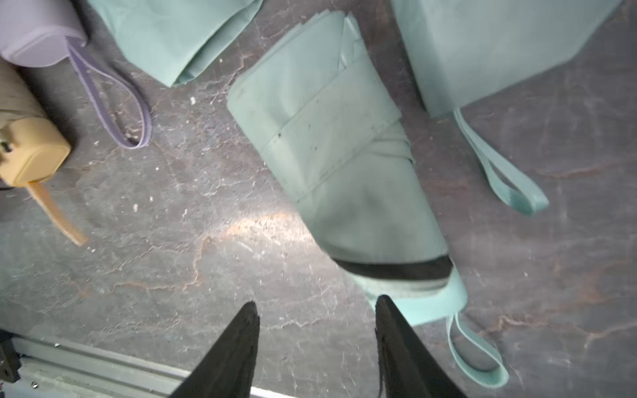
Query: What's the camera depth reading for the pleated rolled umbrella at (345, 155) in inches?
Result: approx. 4.1 inches
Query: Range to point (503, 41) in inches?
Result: approx. 3.0 inches
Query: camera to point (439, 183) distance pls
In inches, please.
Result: approx. 5.3 inches
